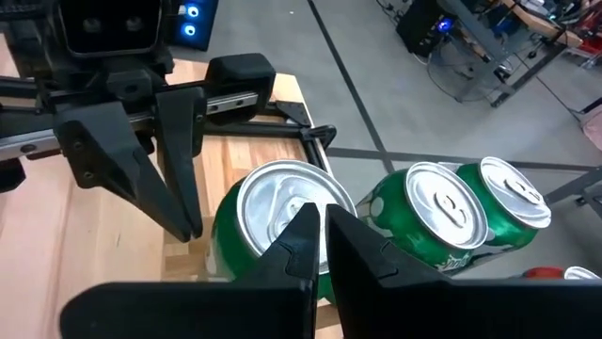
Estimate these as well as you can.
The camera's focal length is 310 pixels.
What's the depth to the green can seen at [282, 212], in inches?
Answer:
4.9 in.
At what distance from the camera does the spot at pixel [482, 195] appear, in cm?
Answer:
19.4 cm.
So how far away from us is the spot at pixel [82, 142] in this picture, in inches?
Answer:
5.9 in.
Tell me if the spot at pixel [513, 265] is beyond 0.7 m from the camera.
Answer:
Yes.
